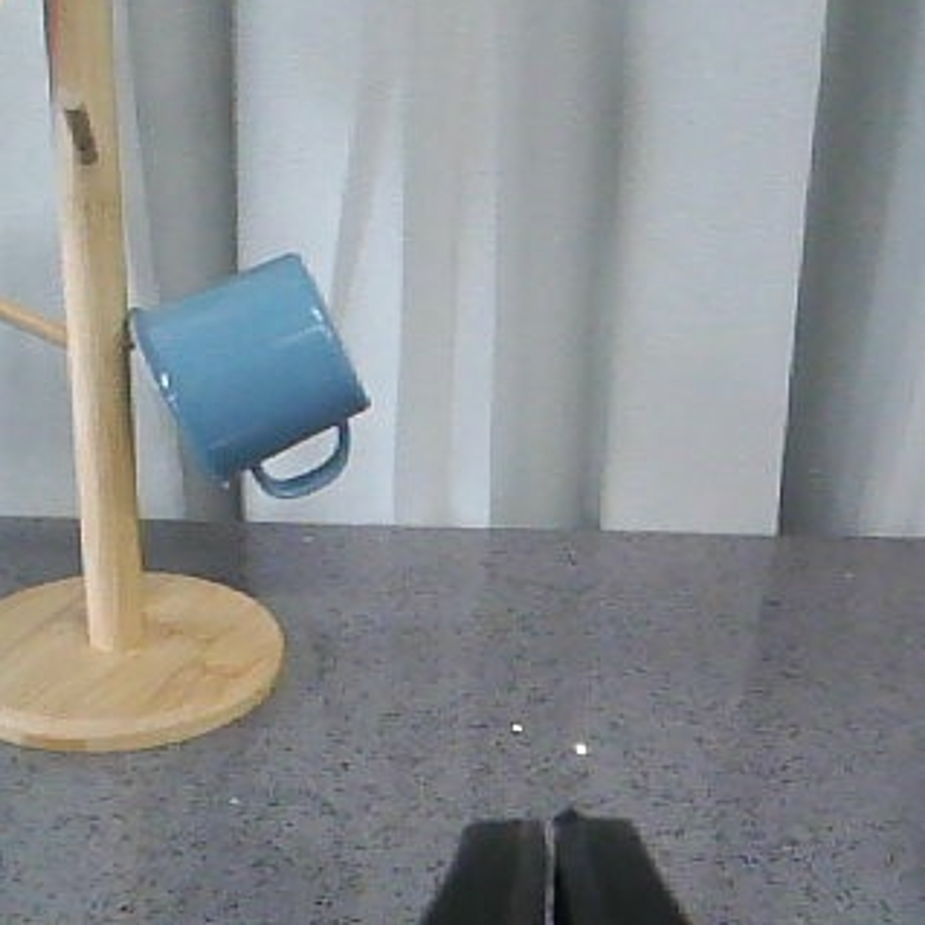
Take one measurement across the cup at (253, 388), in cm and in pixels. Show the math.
Actual span ~ 6.5 cm
Edges: (178, 422), (342, 348)
Span in pixels = sqrt((342 - 178)**2 + (422 - 348)**2) = 180 px
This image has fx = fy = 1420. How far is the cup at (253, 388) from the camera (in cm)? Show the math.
Distance from the camera = focal length * actual span / span in pixels = 1420 * 6.5 / 180 = 51.3 cm
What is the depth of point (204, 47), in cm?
66.0
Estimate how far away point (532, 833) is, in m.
0.112
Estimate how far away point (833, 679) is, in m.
0.624
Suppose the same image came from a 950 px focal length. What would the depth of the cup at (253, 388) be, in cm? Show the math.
Distance from the camera = focal length * actual span / span in pixels = 950 * 6.5 / 180 = 34.3 cm
